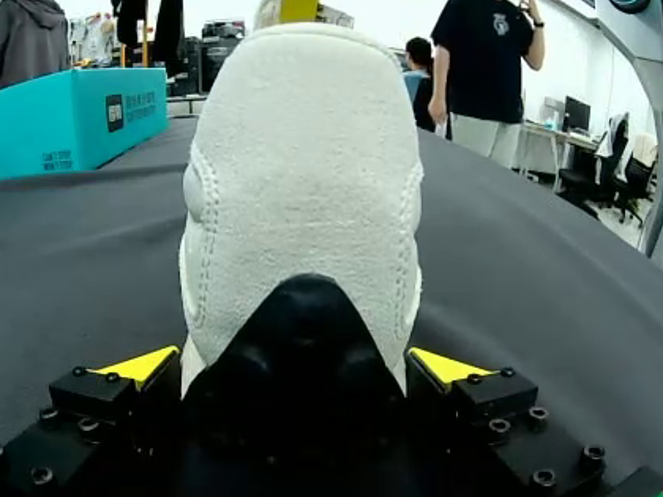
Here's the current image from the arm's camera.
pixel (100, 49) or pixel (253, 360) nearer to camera Pixel (253, 360).
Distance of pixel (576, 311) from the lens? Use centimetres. 17.5 cm.
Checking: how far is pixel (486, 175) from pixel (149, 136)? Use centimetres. 59.0 cm.
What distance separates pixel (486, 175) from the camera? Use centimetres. 45.6 cm.
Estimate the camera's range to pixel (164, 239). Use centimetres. 21.6 cm.
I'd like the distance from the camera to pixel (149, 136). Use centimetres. 53.2 cm.
